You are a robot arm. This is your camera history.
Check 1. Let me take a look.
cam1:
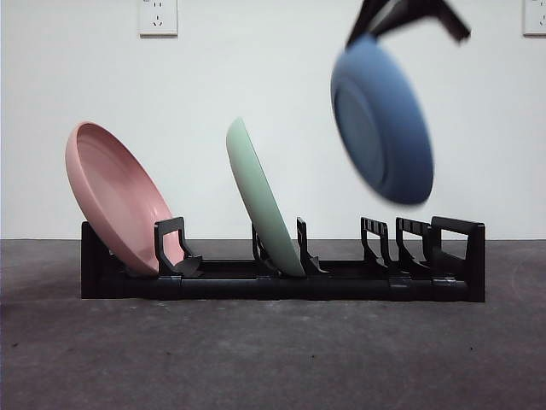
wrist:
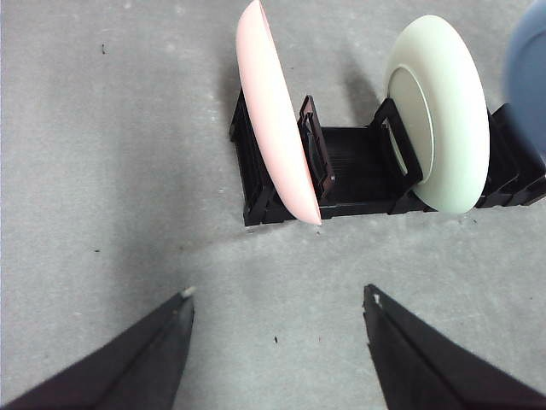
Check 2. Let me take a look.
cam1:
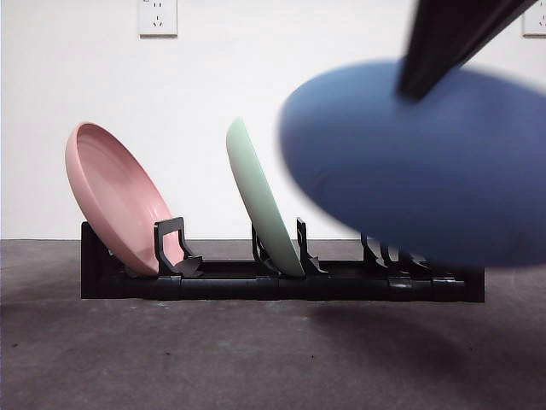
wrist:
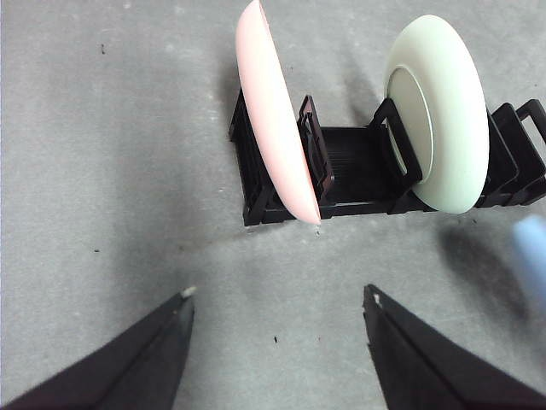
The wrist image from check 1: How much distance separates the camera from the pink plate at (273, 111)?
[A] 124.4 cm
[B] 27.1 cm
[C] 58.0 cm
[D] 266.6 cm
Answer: [B] 27.1 cm
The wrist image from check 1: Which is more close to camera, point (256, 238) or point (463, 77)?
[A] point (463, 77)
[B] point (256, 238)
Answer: [A] point (463, 77)
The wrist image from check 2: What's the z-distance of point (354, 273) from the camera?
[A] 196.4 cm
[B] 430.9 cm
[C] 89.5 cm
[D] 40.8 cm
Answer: [D] 40.8 cm
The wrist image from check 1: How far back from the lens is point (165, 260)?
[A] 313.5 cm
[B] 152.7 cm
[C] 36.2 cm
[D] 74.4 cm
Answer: [C] 36.2 cm
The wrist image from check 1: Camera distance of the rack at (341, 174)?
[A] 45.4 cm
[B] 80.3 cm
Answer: [A] 45.4 cm
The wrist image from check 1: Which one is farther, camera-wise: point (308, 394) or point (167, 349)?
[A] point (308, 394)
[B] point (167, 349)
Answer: [A] point (308, 394)
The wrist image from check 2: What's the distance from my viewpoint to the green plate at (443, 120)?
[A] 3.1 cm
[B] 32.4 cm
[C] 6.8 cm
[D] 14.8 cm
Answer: [B] 32.4 cm
